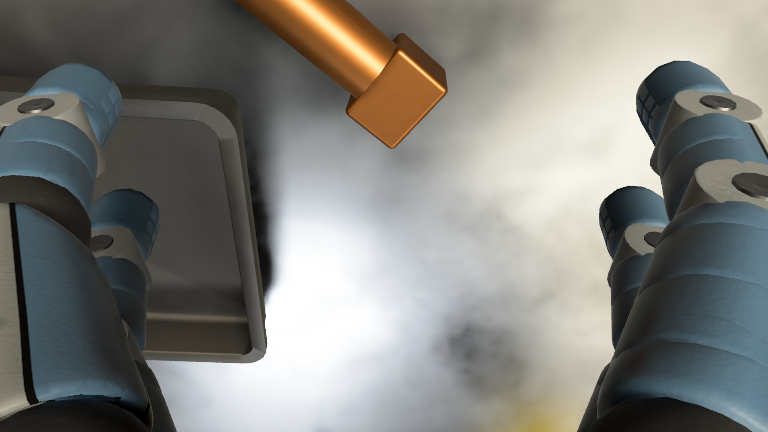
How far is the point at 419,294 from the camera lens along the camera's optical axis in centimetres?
24.5

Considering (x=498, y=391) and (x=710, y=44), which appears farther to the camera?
(x=498, y=391)

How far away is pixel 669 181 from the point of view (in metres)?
0.09

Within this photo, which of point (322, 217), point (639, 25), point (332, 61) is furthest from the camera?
point (322, 217)

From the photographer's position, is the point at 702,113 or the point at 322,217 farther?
the point at 322,217

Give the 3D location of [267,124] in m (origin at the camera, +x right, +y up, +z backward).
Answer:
(-0.045, 0.036, -0.187)

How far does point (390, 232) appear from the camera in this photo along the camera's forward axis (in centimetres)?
22.0

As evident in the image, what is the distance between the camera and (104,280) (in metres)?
0.07

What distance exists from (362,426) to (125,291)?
0.25 meters

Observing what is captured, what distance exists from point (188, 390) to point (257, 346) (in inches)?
3.90

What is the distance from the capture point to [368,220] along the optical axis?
0.22m

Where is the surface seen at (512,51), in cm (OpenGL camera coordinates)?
(4.5, 5.8, -17.0)

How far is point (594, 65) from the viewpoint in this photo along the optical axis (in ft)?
0.57

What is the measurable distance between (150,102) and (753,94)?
21.5 centimetres

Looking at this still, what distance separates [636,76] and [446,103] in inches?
2.73

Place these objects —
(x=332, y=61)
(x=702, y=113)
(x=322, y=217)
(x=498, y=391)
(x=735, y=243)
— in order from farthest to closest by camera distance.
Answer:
(x=498, y=391), (x=322, y=217), (x=332, y=61), (x=702, y=113), (x=735, y=243)

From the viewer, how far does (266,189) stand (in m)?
0.21

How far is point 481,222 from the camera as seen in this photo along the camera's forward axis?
217 mm

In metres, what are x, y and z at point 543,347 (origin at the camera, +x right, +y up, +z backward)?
(0.090, -0.074, -0.271)

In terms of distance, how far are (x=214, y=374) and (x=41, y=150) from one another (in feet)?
0.76

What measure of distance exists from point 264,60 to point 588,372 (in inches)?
9.78

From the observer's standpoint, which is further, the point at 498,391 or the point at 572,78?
the point at 498,391

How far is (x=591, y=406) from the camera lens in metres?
0.09
